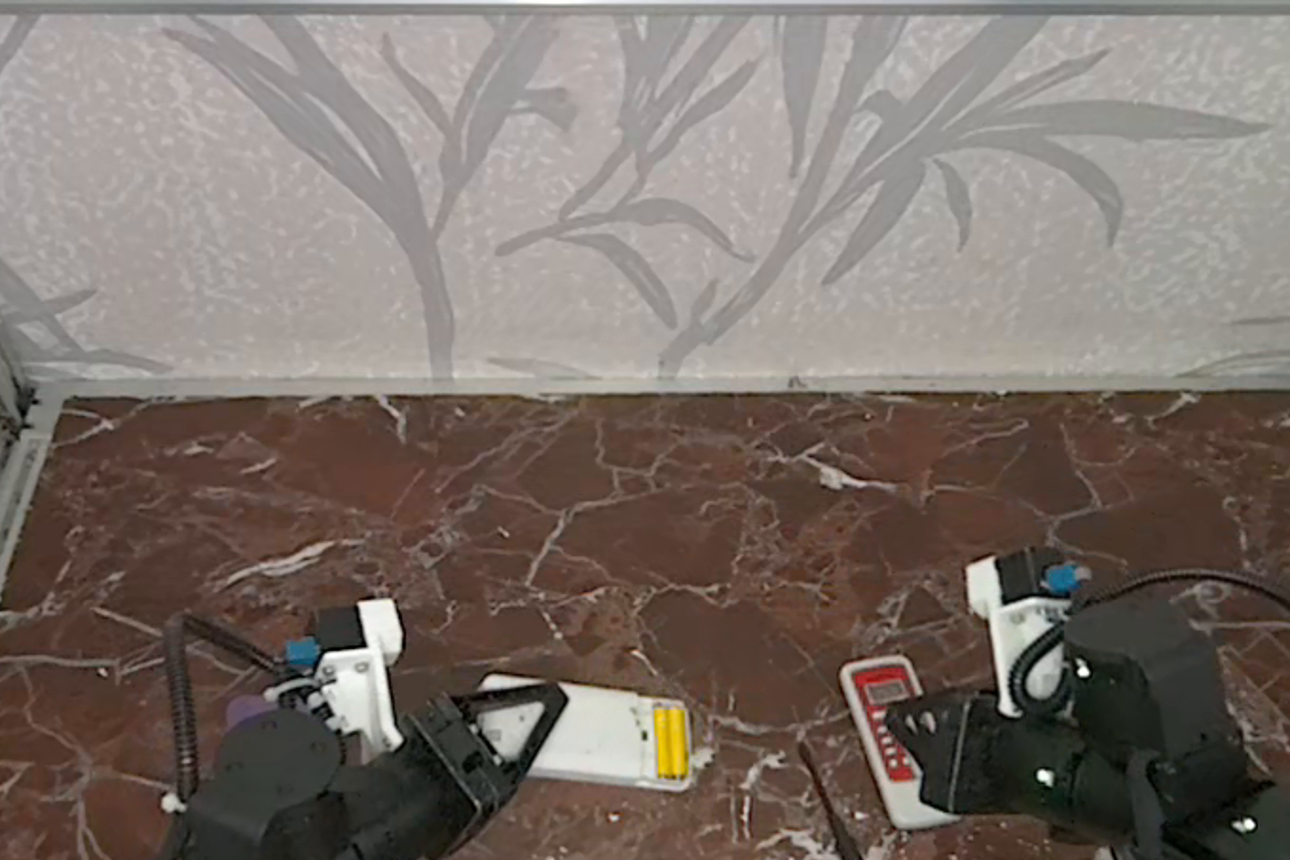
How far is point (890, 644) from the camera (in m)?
1.080
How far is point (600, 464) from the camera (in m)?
1.200
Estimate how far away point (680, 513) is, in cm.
116.5
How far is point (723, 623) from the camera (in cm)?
109.4
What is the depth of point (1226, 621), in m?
1.094
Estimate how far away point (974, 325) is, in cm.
125.2
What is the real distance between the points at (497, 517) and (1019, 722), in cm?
53.0
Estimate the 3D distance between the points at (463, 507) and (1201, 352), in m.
0.688
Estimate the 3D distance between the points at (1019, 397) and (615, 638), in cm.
45.0
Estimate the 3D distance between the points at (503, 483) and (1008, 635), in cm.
52.8
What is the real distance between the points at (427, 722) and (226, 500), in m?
0.522
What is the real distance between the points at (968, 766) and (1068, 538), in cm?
45.8
